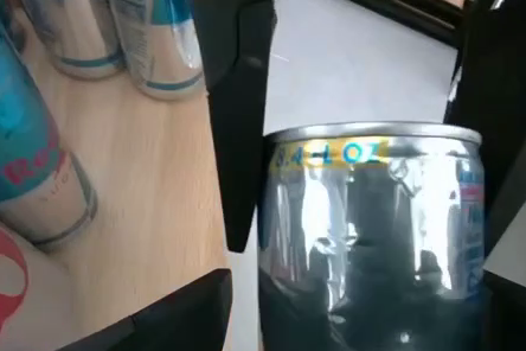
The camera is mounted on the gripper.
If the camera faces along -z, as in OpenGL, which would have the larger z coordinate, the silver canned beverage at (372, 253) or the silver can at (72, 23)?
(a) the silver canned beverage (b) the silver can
(a) the silver canned beverage

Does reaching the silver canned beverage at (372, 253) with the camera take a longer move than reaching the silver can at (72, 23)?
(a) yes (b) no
(b) no

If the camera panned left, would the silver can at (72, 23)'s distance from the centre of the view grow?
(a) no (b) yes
(a) no

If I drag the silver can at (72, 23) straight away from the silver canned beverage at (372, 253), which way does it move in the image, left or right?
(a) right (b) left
(b) left

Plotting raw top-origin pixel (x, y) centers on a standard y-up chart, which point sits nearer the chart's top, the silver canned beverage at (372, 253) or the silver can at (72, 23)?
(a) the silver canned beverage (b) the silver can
(a) the silver canned beverage

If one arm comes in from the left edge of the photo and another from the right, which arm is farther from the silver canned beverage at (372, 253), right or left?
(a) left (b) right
(a) left

